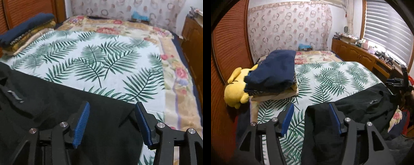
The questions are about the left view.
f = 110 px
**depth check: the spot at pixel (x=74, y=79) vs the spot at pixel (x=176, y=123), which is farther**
the spot at pixel (x=176, y=123)

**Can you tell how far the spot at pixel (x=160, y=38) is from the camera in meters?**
0.969 m

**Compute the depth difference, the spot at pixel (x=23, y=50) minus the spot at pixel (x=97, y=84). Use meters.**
0.130 m

